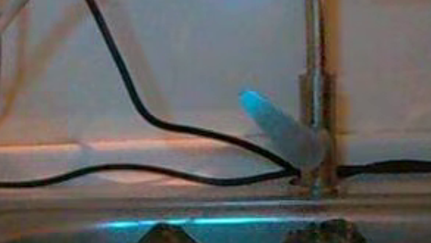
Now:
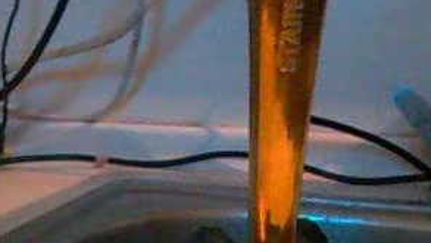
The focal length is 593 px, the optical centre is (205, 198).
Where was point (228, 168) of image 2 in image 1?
[103, 181]
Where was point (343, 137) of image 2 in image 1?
[209, 142]
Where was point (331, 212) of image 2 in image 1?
[197, 215]
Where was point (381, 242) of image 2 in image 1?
[245, 238]
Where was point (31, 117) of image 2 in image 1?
out of view
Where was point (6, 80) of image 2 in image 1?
out of view
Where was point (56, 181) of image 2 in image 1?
out of view
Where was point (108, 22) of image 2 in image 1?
out of view
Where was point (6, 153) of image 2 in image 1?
out of view
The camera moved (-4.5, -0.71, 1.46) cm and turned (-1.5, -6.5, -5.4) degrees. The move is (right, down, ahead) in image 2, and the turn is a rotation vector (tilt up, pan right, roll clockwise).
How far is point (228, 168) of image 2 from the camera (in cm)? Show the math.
Match in image 1: (103, 181)
Lens distortion: small
Corrected for the turn = (103, 181) rotated by (1.5, 6.5, 5.4) degrees = (174, 159)
Parallax in x = 174 − 228 = -54 px
Pixels from centre = 174 − 205 = -31 px
Depth = (focal length × move right − pixels from centre × move ahead) / parallax = (593 × (-4.5) − (-31) × 1.46) / (-54) = (-2668.5 − (-45.26)) / (-54) = -2623.24 / (-54) = 48.6 cm
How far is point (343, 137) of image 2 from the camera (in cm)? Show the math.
Match in image 1: (209, 142)
Lens distortion: small
Corrected for the turn = (209, 142) rotated by (1.5, 6.5, 5.4) degrees = (283, 130)
Parallax in x = 283 − 343 = -60 px
Pixels from centre = 283 − 205 = 78 px
Depth = (focal length × move right − pixels from centre × move ahead) / parallax = (593 × (-4.5) − 78 × 1.46) / (-60) = (-2668.5 − 113.88) / (-60) = -2782.38 / (-60) = 46.4 cm
